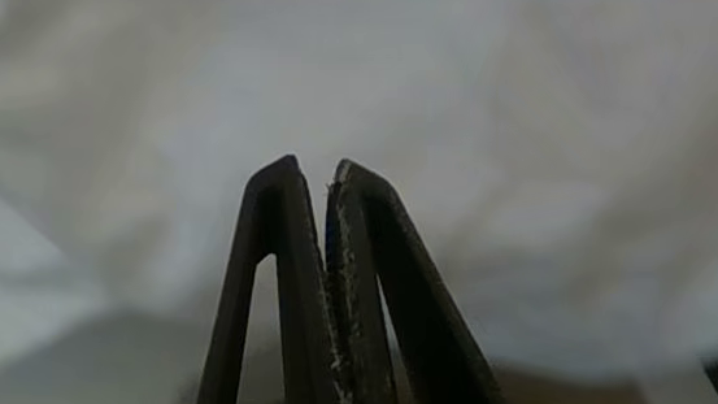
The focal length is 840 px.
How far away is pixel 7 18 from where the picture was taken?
0.243 meters

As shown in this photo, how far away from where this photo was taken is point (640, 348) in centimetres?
31.4

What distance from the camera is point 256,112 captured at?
27.2 cm

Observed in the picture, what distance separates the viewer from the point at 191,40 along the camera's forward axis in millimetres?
259

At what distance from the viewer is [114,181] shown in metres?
0.290

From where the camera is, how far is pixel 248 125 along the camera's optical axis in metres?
0.275

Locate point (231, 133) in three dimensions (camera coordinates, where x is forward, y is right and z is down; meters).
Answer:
(0.278, -0.043, -0.023)

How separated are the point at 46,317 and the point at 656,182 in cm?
30.0

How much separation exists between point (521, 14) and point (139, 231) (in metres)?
0.153

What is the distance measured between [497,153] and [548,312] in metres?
0.065

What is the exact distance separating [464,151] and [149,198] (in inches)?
4.39

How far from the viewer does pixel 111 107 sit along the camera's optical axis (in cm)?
27.2

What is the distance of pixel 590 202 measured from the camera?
0.271 metres

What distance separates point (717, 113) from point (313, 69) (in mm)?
119

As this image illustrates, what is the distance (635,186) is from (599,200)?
1.1 cm

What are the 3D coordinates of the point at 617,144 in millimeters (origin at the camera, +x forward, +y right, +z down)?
(263, 77, -17)

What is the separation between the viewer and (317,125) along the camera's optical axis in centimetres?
27.2

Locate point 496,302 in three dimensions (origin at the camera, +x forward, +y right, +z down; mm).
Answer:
(293, 46, 35)
